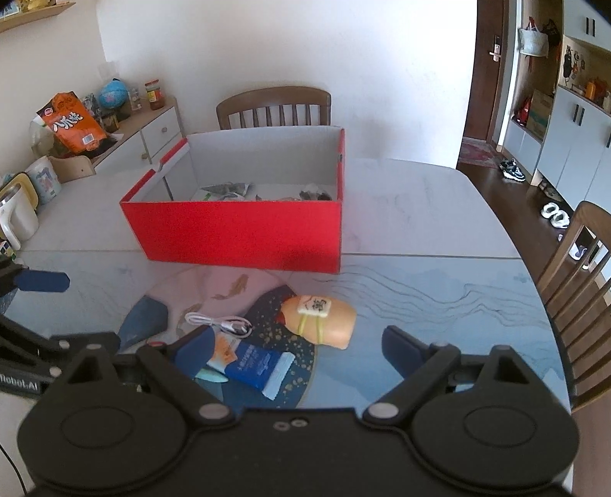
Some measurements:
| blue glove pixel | No blue glove in this image |
| the red box at x=245, y=233 distance from viewpoint | 31.5cm |
| pixel x=138, y=233 or pixel x=504, y=307 nearer camera | Pixel x=504, y=307 |
| pale table in view | Yep |
